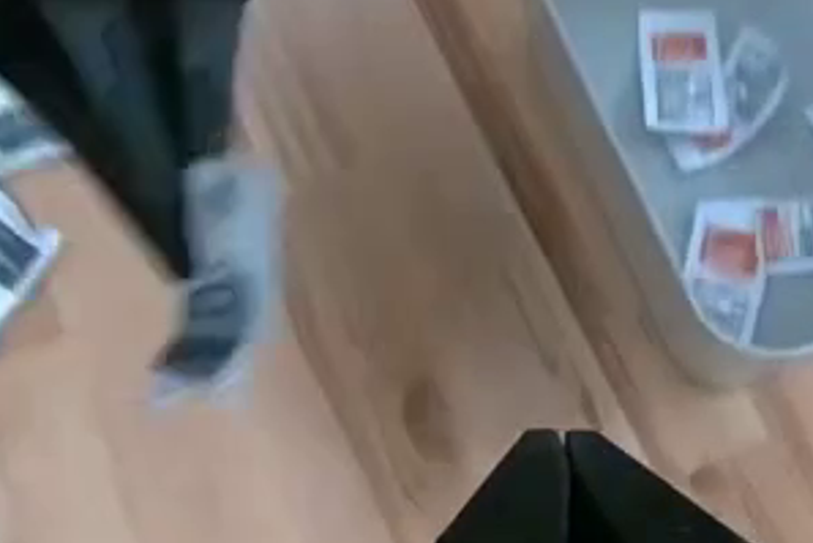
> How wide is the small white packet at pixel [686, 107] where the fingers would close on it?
It measures about 0.033 meters.
